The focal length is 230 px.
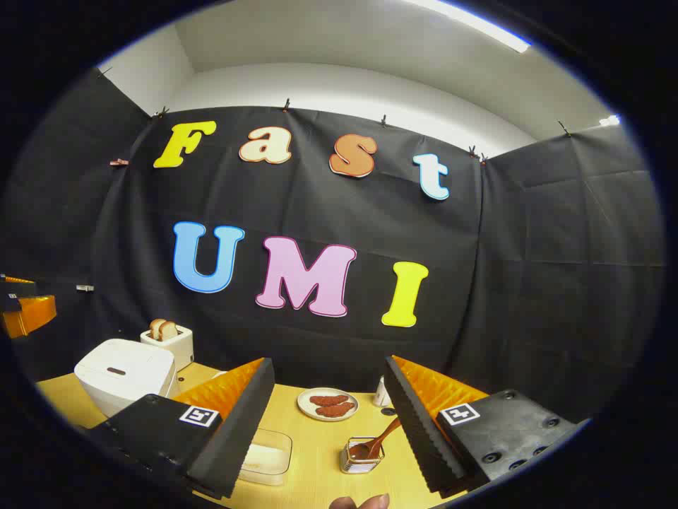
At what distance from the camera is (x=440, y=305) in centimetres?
92.7

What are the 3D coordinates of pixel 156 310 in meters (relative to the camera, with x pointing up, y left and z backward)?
(-0.276, 0.798, -0.729)

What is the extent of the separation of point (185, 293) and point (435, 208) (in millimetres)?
1194

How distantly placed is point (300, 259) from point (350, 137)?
0.70 m

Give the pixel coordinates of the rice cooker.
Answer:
(123, 373)

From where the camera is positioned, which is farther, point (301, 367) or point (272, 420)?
point (301, 367)

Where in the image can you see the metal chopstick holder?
[360,458]

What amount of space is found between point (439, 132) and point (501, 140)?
2.377 ft

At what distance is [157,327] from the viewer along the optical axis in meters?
0.56

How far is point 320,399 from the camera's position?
0.62 metres

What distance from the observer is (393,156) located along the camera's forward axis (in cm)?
98.7

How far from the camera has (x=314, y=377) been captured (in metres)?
0.81

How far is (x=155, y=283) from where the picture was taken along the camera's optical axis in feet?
2.43

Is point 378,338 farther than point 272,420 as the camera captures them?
Yes

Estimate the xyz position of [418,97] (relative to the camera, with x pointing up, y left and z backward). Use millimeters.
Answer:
(1285, -587, -1188)

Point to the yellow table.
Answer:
[313, 474]

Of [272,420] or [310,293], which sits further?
[310,293]

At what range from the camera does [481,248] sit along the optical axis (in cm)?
98.8

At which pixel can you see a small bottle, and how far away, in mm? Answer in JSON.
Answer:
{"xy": [381, 392], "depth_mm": 613}

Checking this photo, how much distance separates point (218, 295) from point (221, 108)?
1.10m

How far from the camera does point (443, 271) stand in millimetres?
947
